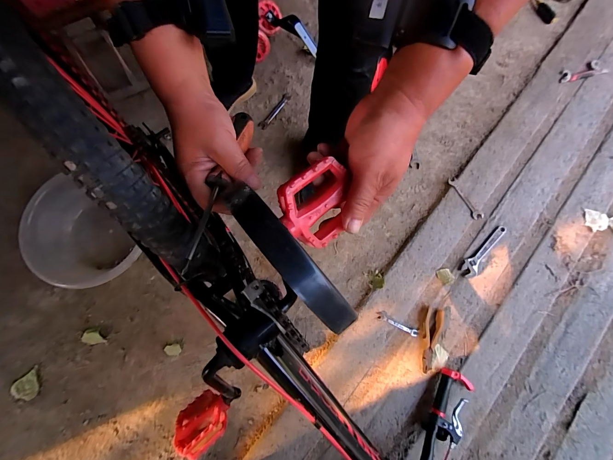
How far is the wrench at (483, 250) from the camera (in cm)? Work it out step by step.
Edges: (499, 225), (464, 277)
Actual size across the view ~ 18.7 cm
Size in the image = sqrt((499 - 464)**2 + (277 - 225)**2) = 63 px
Focal length ~ 290 px
Depth = focal length * actual size / size in the image = 290 * 18.7 / 63 = 86.1 cm
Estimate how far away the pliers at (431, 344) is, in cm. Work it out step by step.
Edges: (437, 308), (423, 372)
Actual size across the view ~ 18.2 cm
Size in the image = sqrt((437 - 423)**2 + (372 - 308)**2) = 66 px
Depth = focal length * actual size / size in the image = 290 * 18.2 / 66 = 80.0 cm
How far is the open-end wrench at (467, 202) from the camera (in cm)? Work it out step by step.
Edges: (449, 178), (480, 219)
Actual size across the view ~ 16.0 cm
Size in the image = sqrt((480 - 449)**2 + (219 - 178)**2) = 51 px
Depth = focal length * actual size / size in the image = 290 * 16.0 / 51 = 91.0 cm
